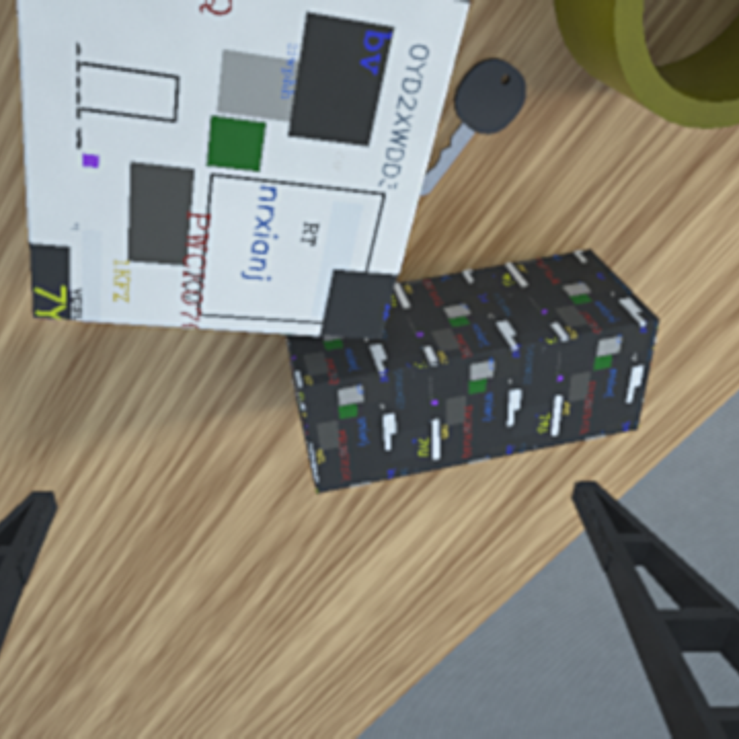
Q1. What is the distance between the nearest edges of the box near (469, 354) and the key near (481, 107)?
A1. Approximately 4.1 centimeters

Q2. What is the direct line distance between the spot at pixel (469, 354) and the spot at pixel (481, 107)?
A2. Approximately 9.6 centimeters

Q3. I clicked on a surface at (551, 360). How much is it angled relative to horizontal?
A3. Approximately 0 degrees

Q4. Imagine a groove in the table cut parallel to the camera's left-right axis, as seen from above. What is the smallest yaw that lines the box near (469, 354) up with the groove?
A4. Approximately 4 degrees

